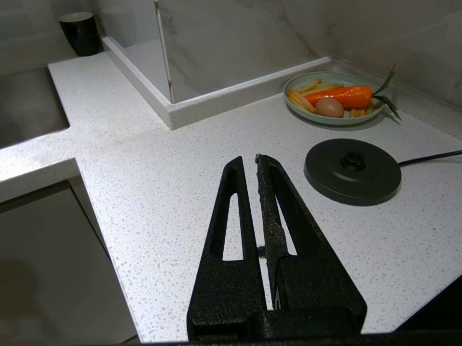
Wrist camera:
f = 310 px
**Test: the round black base disc width greater than 20cm?**
no

